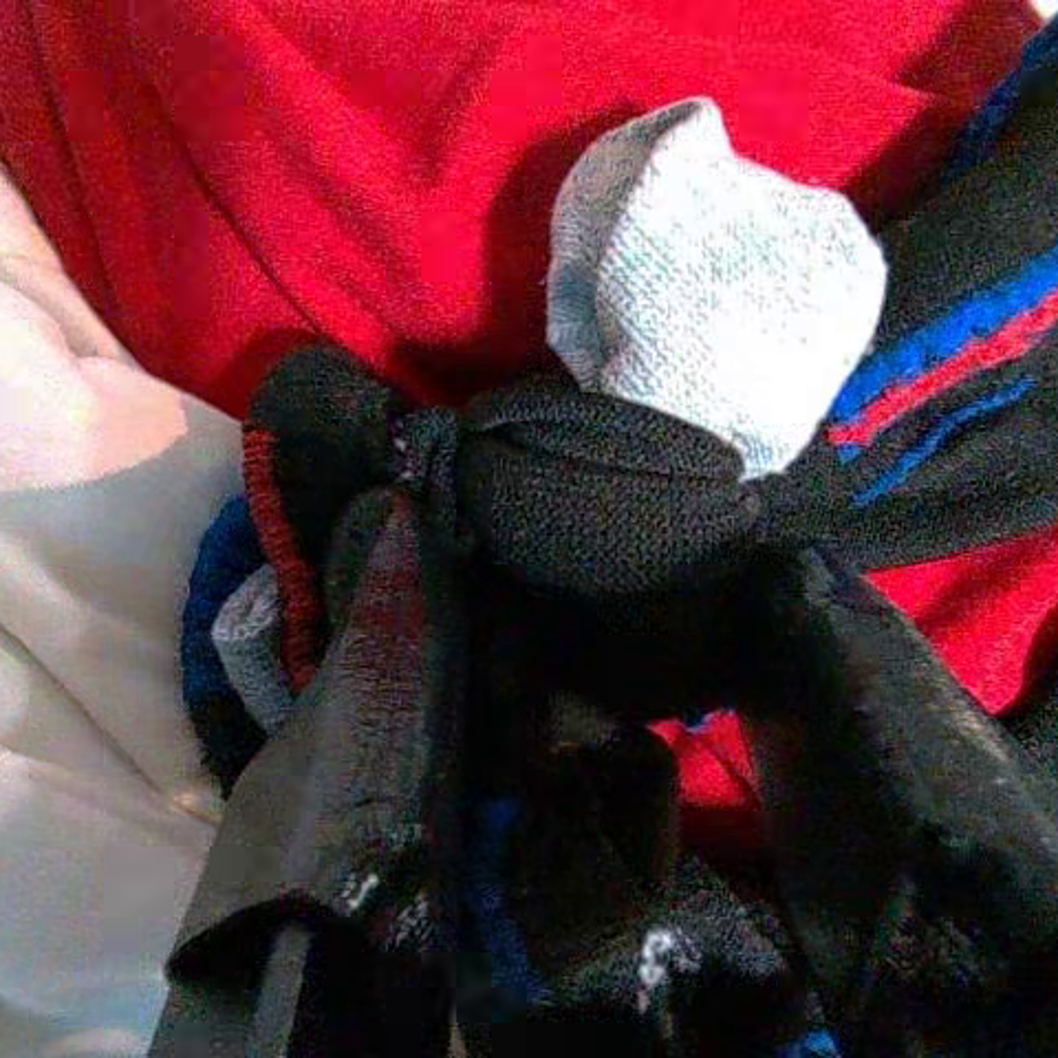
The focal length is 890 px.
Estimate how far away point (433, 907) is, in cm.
6.2
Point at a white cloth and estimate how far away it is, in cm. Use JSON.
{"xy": [715, 287], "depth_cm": 8.0}
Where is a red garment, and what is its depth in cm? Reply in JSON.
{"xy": [254, 177], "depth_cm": 10.4}
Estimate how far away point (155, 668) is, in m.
0.12
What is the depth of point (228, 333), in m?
0.12
